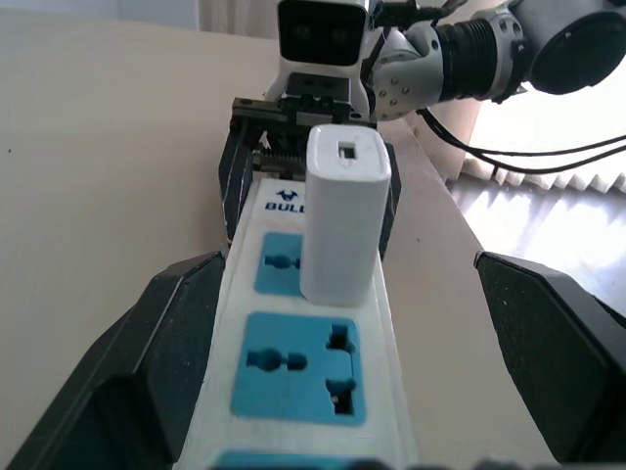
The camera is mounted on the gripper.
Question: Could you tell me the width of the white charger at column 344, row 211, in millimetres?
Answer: 22 mm

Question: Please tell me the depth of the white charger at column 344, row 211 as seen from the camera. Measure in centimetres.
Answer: 10.7 cm

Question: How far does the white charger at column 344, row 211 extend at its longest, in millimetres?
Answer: 58 mm

